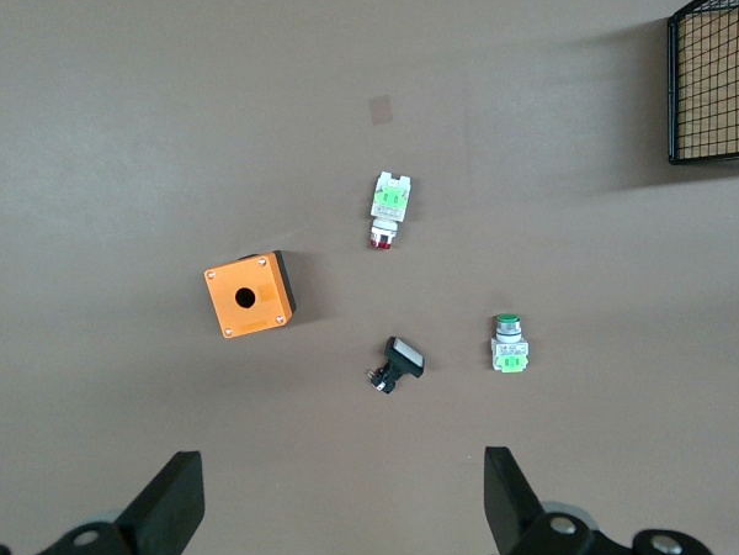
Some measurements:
which way to nudge the arm for the orange box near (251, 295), left or right
Answer:
Going by the photo, left.
wrist cam says up or down from the gripper axis for the orange box?
Answer:
Move up in the image.
tcp to the orange box along the approach axis, how far
Report lengths in millimeters.
Answer:
355mm forward.
